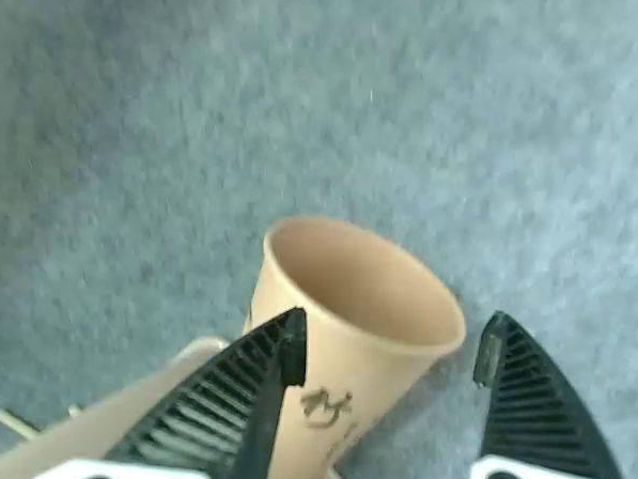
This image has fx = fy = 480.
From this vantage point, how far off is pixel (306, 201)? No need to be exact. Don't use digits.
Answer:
Twenty-two centimetres.
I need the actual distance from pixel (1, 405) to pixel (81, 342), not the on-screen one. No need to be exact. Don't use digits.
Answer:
Nine centimetres.
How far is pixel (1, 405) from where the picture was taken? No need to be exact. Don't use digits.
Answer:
Thirty-two centimetres.
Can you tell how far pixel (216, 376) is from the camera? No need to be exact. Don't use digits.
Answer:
Ten centimetres.
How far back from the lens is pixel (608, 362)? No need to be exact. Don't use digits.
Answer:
Eighteen centimetres.
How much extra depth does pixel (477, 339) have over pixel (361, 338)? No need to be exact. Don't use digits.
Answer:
Four centimetres.
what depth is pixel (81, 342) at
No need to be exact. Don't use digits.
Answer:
Twenty-eight centimetres.
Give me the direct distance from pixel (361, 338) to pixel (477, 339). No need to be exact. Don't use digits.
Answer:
Seven centimetres.
